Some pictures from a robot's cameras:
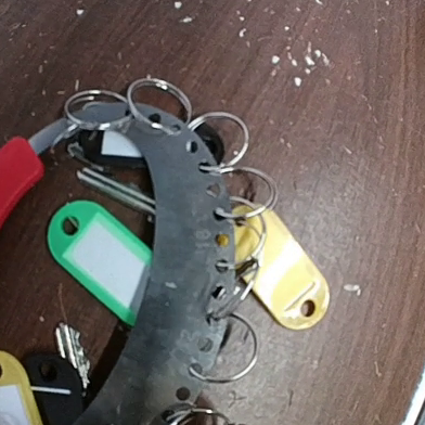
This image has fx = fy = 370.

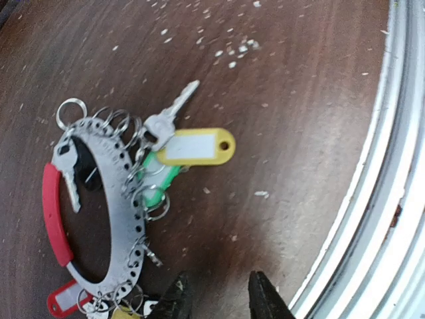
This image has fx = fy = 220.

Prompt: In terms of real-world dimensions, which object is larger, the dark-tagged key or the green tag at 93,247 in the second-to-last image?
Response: The green tag

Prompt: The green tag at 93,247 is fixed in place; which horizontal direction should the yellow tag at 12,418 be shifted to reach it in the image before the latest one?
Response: Right

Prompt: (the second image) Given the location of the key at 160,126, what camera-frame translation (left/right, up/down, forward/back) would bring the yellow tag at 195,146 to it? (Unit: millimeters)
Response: Left by 23 mm, up by 13 mm and forward by 1 mm

